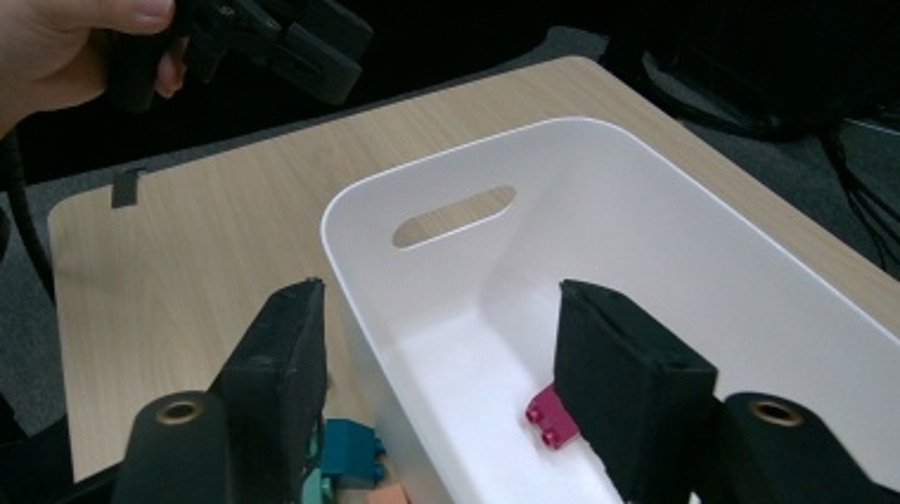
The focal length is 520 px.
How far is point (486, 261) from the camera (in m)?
0.353
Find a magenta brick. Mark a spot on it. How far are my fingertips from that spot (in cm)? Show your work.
Where the fingertips would meet: at (437, 323), depth ≈ 11.2 cm
Magenta brick: at (553, 420), depth ≈ 31.0 cm
Forward = object depth - fingertip depth = 31.0 - 11.2 = 19.8 cm
Right of the fingertips ≈ 8.6 cm
Down from the fingertips ≈ 7.3 cm
Total distance = √(forward² + right² + down²) = √(19.8² + 8.6² + 7.3²) = 22.8 cm
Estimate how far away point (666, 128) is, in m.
0.523
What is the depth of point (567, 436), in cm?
30.8
